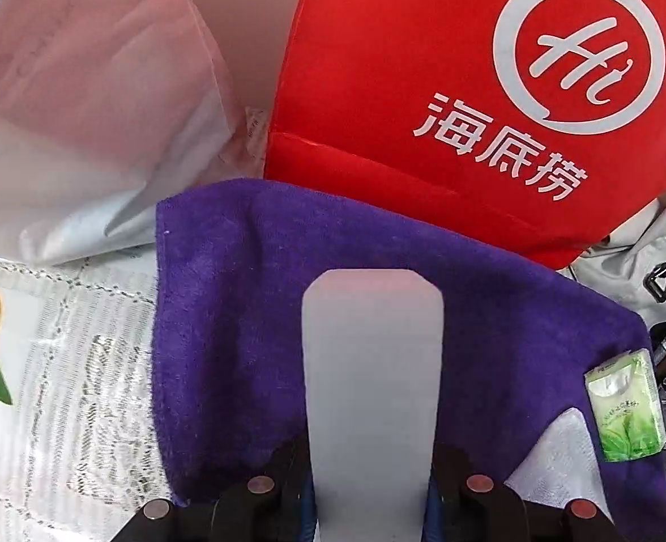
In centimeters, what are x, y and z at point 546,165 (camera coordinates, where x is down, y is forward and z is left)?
(-5.9, 15.0, -10.7)

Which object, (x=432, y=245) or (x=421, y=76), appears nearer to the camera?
(x=421, y=76)

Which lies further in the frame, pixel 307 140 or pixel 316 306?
pixel 307 140

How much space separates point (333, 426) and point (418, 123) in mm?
135

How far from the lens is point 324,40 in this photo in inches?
4.77

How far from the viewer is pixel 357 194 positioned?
190 millimetres

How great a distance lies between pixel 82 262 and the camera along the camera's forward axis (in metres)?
0.154

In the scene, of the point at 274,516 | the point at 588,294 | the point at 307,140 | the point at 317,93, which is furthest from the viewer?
the point at 588,294

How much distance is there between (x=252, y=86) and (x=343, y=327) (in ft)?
0.655

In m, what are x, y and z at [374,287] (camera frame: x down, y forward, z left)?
(0.003, 0.067, -0.008)

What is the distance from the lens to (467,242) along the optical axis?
185 mm

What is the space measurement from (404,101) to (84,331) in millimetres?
183

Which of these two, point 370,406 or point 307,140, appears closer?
point 370,406

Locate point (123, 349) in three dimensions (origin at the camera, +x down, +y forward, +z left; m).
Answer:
(0.033, 0.142, 0.101)

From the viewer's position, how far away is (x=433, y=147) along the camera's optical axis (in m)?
0.158

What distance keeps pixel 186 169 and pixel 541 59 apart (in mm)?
166

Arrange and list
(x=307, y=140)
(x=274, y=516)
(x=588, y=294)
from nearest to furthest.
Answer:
(x=274, y=516)
(x=307, y=140)
(x=588, y=294)

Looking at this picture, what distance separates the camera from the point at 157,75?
0.358 feet

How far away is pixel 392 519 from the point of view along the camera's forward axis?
0.071 metres

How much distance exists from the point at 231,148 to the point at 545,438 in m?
0.249

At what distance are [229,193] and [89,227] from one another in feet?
0.223

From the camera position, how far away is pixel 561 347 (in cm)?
20.8

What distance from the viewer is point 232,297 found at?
140 millimetres
